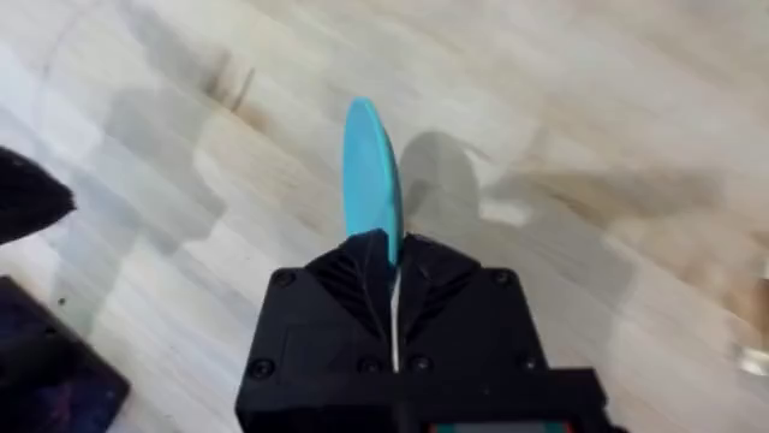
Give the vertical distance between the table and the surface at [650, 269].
approximately 0.0 centimeters

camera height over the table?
approximately 37.1 centimeters

